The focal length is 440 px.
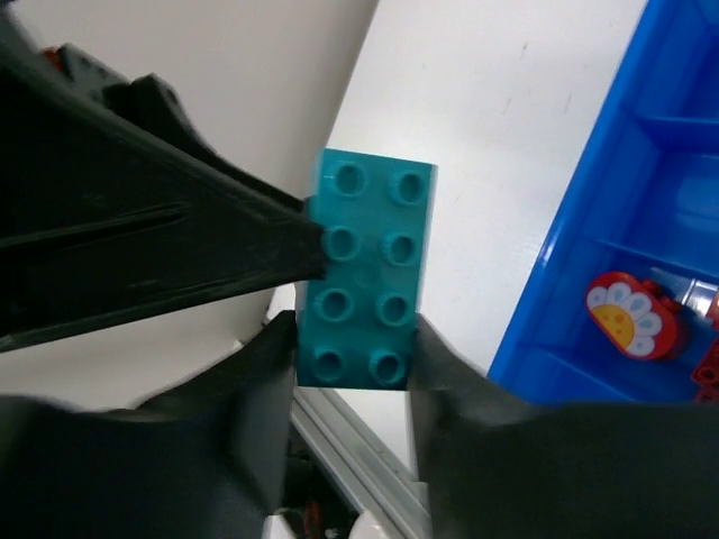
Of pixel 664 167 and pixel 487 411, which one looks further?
pixel 664 167

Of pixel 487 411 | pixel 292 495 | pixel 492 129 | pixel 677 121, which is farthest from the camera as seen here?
pixel 292 495

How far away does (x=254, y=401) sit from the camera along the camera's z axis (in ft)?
0.281

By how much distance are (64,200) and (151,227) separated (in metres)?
0.021

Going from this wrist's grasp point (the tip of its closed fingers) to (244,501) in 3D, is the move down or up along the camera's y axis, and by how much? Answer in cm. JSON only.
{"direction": "down", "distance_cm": 2.4}

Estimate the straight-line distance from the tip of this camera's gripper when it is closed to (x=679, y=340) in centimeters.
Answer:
23.0

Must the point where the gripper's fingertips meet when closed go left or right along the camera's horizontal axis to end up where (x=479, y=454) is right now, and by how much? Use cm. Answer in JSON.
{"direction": "right", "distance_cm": 1.8}

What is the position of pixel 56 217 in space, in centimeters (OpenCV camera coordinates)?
(-7.6, -1.2, 10.6)

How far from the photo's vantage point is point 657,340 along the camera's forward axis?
267 mm

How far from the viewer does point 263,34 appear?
2.072 ft

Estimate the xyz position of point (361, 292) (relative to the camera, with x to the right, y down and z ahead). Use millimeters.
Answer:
(-2, 7, 116)

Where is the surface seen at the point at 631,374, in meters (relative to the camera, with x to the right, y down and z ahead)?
(0.181, 0.074, 0.300)

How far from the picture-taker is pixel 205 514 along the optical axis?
6.7cm

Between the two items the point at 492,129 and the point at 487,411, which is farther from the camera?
the point at 492,129

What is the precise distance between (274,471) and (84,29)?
624 mm

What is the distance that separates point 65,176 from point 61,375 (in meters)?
0.672

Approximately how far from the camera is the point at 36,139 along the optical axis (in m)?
0.105

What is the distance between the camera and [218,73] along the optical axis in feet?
2.026

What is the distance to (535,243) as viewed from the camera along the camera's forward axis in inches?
15.14

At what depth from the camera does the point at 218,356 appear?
0.760m

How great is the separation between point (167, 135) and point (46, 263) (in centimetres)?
10.1

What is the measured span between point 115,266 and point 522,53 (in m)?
0.442

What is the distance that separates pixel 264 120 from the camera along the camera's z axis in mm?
673

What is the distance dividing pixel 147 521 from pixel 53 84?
0.322 ft

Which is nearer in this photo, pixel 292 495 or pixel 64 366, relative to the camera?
pixel 292 495

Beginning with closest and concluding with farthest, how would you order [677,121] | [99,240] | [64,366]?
[99,240] → [677,121] → [64,366]

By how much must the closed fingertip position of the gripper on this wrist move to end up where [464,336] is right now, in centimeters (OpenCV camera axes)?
(9.7, 4.8, 27.3)
